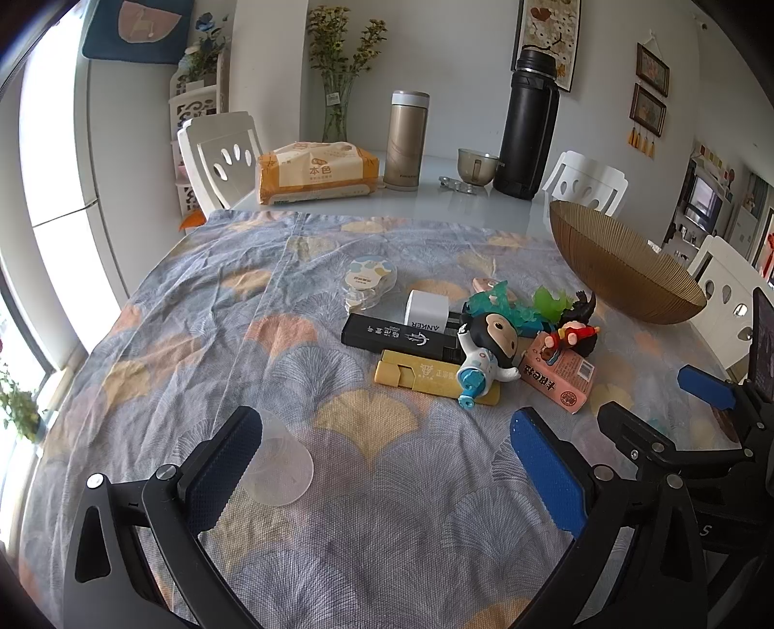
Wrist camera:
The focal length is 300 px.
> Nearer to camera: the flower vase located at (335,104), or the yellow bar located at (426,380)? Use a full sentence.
Of the flower vase located at (335,104) and the yellow bar located at (426,380), the camera is closer to the yellow bar.
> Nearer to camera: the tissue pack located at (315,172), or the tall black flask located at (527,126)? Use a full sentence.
Of the tissue pack located at (315,172) and the tall black flask located at (527,126), the camera is closer to the tissue pack.
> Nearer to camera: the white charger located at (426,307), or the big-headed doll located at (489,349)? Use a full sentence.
Of the white charger located at (426,307) and the big-headed doll located at (489,349), the camera is closer to the big-headed doll.
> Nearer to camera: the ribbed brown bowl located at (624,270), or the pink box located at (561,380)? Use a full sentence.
Of the ribbed brown bowl located at (624,270) and the pink box located at (561,380), the camera is closer to the pink box.
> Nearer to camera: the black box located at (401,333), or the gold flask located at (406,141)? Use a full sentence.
Of the black box located at (401,333) and the gold flask located at (406,141), the camera is closer to the black box.
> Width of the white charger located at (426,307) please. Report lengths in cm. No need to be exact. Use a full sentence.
A grasp on the white charger located at (426,307) requires a jaw opening of about 3 cm.
